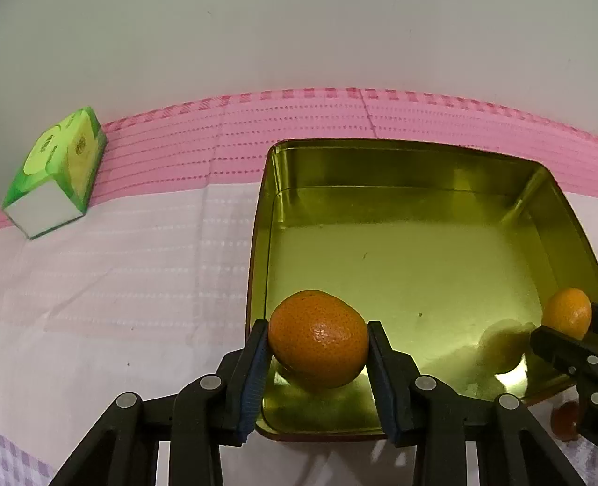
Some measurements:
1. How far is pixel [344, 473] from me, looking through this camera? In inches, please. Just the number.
4.6
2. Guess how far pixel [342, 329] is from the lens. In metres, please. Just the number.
0.097
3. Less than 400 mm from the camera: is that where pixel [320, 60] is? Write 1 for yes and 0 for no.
1
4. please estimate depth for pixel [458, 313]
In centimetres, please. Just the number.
16.3
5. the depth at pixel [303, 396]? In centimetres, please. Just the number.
14.2
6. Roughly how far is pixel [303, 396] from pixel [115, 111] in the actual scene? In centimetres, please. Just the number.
40.3
